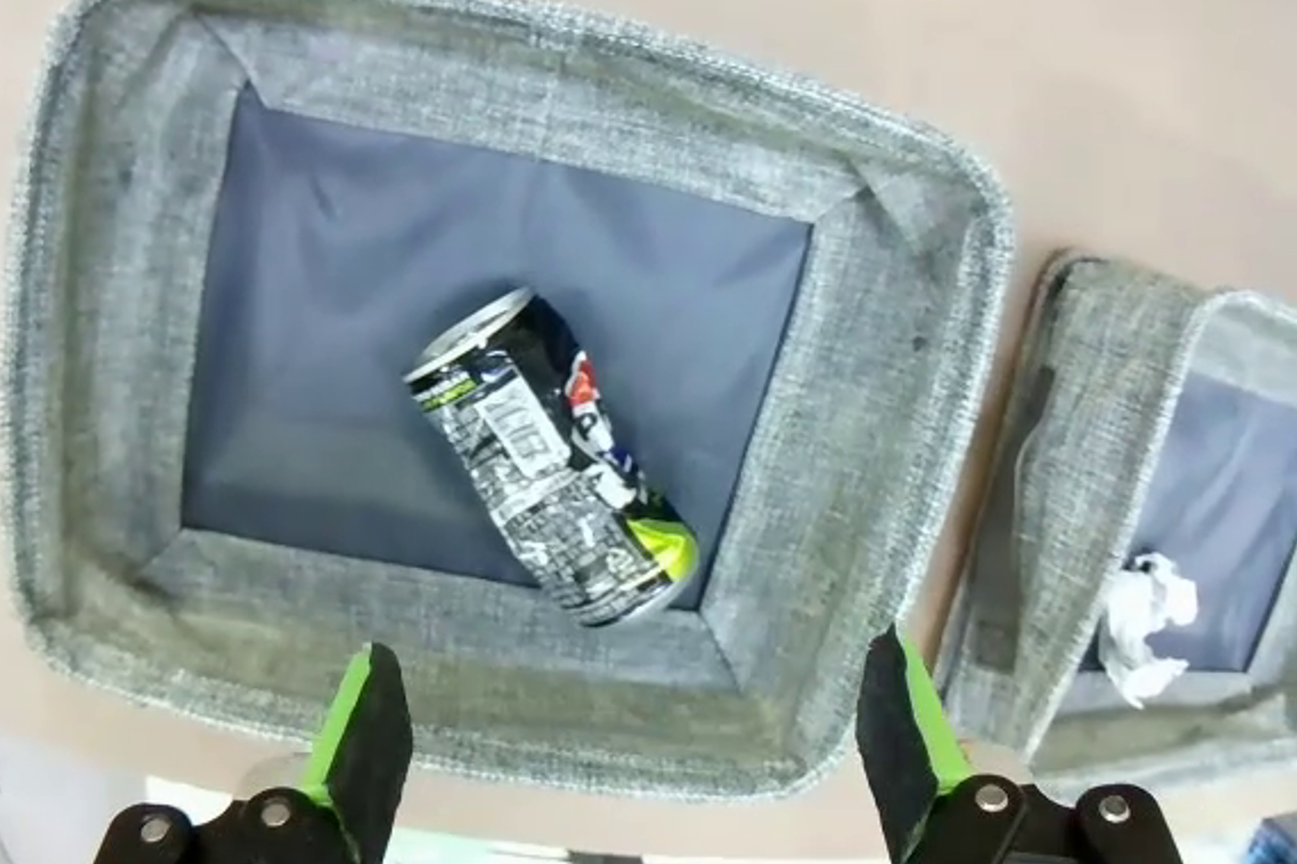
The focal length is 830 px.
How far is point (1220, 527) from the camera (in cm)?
33.9
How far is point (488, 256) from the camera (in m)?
0.28
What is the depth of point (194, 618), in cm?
28.7
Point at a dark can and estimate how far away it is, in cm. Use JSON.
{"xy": [502, 379], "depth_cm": 24.2}
